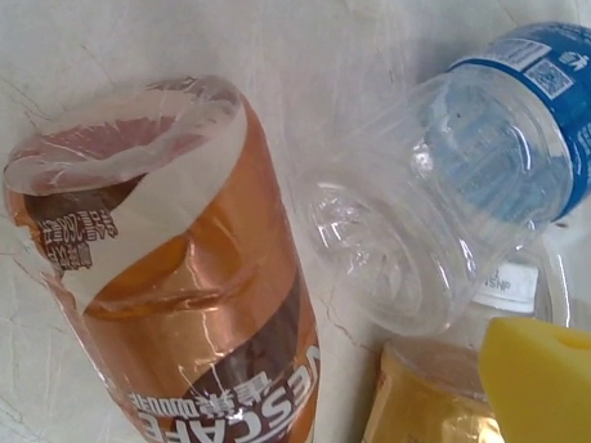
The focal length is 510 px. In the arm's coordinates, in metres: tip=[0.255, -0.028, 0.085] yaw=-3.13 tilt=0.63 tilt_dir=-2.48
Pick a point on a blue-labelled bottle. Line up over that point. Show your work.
Blue-labelled bottle: pixel (431, 191)
Going straight down, the gripper lands at: (203, 326)
Gap right in the image ≈ 0.088 m
Gap up in the image ≈ 0.018 m
Image right, in the arm's axes = (cos(yaw), sin(yaw)) = (cos(-3.13), sin(-3.13)) = (-1.000, -0.012)
Image up, in the arm's axes = (-sin(yaw), cos(yaw)) = (0.012, -1.000)
Move = gap right · image right + gap up · image up = 0.088 · (-1.000, -0.012) + 0.018 · (0.012, -1.000) = (-0.088, -0.019) m
Goal = tip + move = (0.255, -0.028) + (-0.088, -0.019) = (0.167, -0.047) m
Length of the move = √((-0.088)² + (-0.019)²) = 0.090 m
Lined up already (within 0.02 m)? 0.090 ≥ 0.02, so no
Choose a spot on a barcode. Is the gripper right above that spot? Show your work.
Barcode: pixel (544, 75)
Going straight down, the gripper lands at: (203, 326)
Gap right in the image ≈ 0.126 m
Gap up in the image ≈ 0.055 m
Image right, in the arm's axes = (cos(yaw), sin(yaw)) = (cos(-3.13), sin(-3.13)) = (-1.000, -0.012)
Image up, in the arm's axes = (-sin(yaw), cos(yaw)) = (0.012, -1.000)
Move = gap right · image right + gap up · image up = 0.126 · (-1.000, -0.012) + 0.055 · (0.012, -1.000) = (-0.125, -0.057) m
Goal = tip + move = (0.255, -0.028) + (-0.125, -0.057) = (0.130, -0.085) m
Length of the move = √((-0.125)² + (-0.057)²) = 0.137 m
Lined up (within 0.02 m)? 0.137 ≥ 0.02, so no
